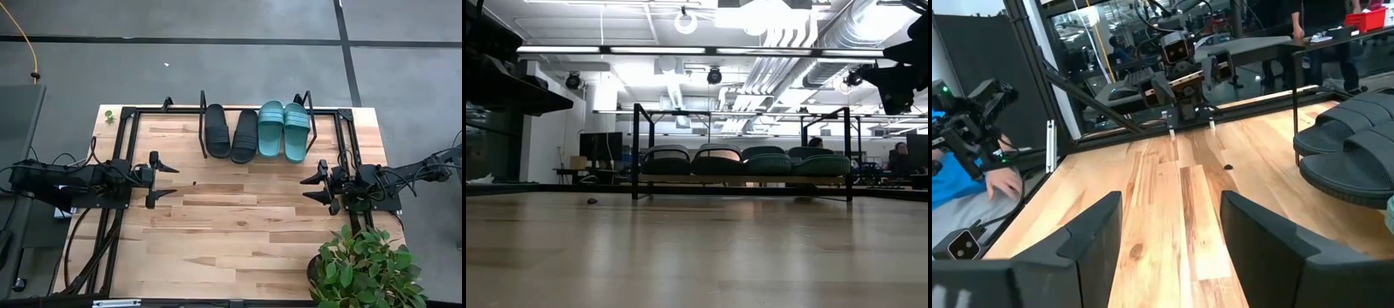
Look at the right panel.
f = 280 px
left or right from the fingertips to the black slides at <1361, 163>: right
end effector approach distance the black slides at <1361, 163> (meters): 0.18
